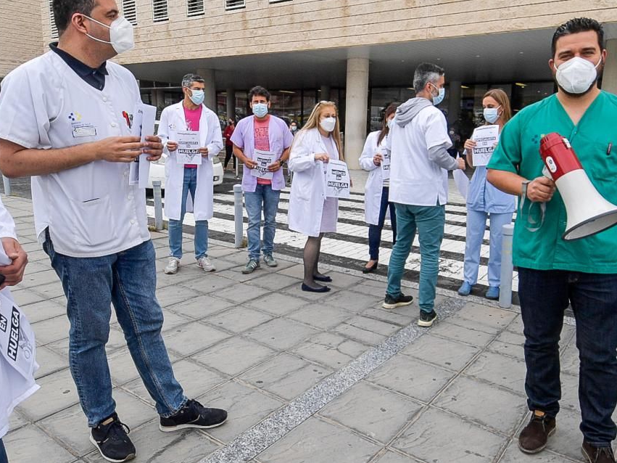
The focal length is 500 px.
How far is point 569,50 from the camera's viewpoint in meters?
2.26

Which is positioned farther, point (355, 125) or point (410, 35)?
point (355, 125)

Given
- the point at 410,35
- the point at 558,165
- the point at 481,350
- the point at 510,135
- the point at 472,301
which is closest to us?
the point at 558,165

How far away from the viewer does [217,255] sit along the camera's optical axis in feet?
22.1

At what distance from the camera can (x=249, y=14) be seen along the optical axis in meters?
17.7

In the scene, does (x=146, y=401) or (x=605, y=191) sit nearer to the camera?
(x=605, y=191)

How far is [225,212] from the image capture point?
10.1m

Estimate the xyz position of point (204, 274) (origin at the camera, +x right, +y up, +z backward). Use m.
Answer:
(-1.18, -0.49, -5.90)

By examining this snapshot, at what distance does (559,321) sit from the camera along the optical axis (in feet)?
8.23

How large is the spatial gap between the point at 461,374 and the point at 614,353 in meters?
1.26

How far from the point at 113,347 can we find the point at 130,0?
21.9 m

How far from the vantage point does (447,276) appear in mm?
5833

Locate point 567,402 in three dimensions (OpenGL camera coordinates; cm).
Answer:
(165, -109, -304)

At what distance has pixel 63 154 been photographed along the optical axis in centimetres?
229

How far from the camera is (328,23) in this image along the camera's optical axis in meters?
15.7

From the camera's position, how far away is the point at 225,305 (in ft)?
16.0

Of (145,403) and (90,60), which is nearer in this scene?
(90,60)

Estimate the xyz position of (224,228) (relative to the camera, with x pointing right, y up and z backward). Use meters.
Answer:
(-1.39, 0.06, -8.57)

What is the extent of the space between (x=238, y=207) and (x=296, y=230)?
1.86 m

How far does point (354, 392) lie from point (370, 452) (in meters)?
0.62

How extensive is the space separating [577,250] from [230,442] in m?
2.06

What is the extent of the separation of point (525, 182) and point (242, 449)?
6.58 feet

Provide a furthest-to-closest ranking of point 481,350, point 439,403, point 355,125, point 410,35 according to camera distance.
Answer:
1. point 355,125
2. point 410,35
3. point 481,350
4. point 439,403
